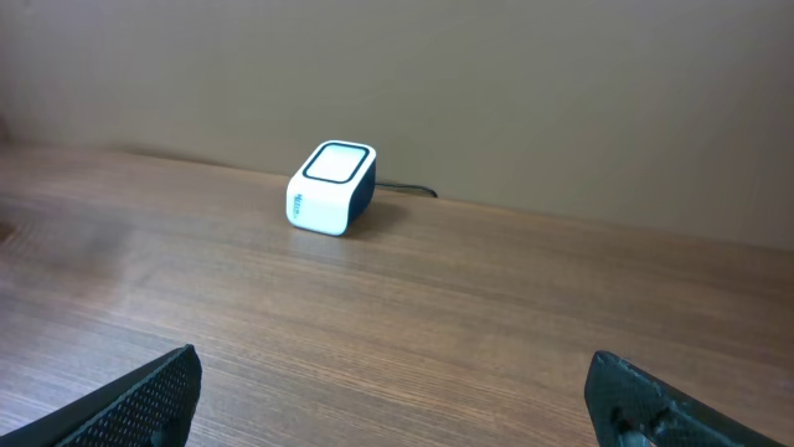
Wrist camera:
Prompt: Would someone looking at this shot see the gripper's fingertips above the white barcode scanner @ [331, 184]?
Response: No

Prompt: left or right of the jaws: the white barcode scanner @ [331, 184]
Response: Left

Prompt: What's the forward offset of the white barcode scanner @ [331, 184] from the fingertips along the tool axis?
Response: About 40 cm

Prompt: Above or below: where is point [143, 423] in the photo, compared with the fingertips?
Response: Below

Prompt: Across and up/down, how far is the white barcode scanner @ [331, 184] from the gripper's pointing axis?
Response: Left by 8 cm, down by 9 cm

